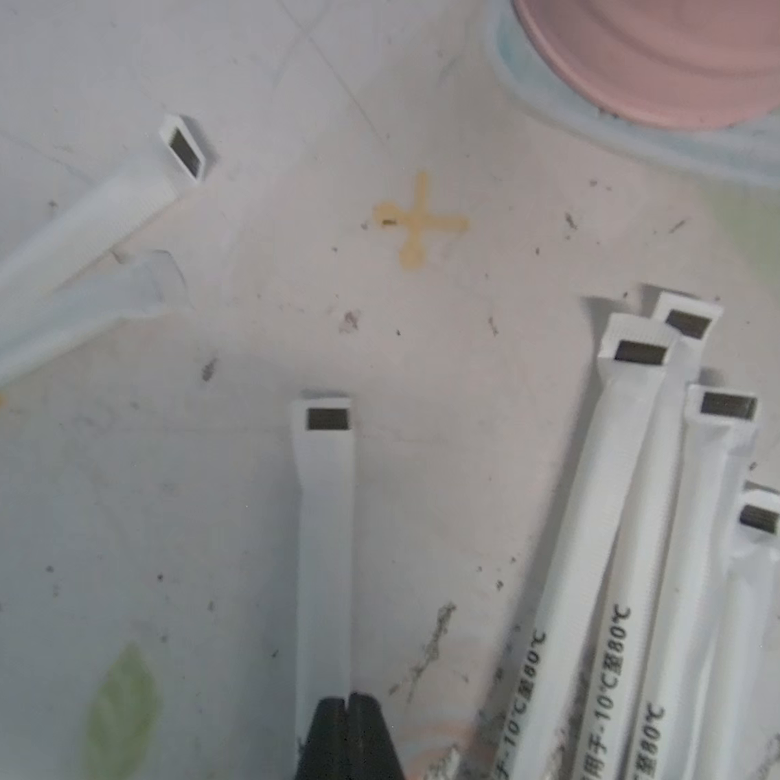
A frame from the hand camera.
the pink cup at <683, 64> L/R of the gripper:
right
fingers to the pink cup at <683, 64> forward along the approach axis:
6.2 cm
